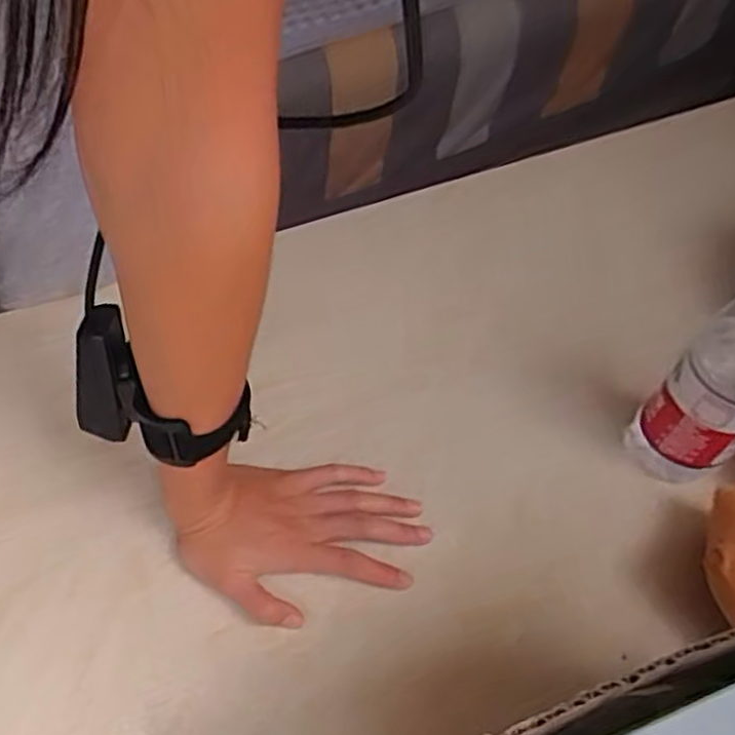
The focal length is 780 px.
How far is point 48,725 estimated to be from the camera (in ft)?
1.261

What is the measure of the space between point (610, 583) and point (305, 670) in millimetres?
205

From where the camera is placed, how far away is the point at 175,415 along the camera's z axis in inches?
14.53

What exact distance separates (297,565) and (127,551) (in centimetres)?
10.9

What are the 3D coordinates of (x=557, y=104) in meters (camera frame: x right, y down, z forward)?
(0.308, -0.428, 1.520)

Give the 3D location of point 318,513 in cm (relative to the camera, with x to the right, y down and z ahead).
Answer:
(-3.2, 9.5, 48.5)

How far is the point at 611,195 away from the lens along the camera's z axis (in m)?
0.922

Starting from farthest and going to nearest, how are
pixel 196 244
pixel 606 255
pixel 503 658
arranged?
pixel 606 255
pixel 503 658
pixel 196 244

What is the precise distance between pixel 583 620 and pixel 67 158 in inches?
16.78

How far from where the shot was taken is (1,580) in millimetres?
434

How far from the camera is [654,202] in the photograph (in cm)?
88.8

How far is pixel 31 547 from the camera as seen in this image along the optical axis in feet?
1.480

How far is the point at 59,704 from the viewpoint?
39.3 cm

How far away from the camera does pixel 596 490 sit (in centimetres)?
55.5

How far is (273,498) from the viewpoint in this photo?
478 millimetres

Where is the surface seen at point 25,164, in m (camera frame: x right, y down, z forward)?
(-0.092, -0.053, 0.208)

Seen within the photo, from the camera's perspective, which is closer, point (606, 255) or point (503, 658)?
point (503, 658)

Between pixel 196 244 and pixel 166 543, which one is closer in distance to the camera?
pixel 196 244

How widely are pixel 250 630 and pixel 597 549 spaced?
0.771 feet

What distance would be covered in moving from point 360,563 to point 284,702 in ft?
0.313

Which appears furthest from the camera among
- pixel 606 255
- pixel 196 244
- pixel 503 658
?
pixel 606 255

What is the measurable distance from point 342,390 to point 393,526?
0.401 feet
